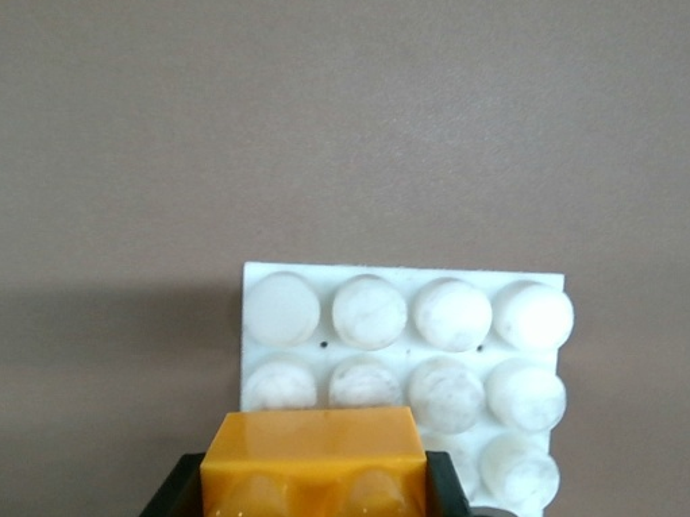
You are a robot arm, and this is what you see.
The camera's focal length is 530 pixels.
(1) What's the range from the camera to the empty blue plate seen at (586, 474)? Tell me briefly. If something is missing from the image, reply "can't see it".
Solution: can't see it
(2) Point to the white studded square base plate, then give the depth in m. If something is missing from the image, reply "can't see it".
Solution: (454, 319), 0.19m
